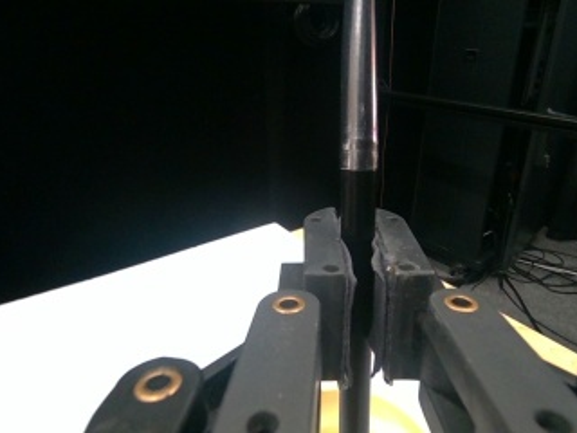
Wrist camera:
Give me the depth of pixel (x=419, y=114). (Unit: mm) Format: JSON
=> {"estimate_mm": 1445}
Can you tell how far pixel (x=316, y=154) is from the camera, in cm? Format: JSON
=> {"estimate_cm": 137.4}
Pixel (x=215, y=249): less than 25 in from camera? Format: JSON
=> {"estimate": true}
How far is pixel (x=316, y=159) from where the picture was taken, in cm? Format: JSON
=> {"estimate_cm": 138.1}
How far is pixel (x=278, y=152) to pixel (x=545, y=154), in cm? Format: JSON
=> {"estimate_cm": 92.2}
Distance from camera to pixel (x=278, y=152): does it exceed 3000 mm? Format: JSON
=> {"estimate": false}
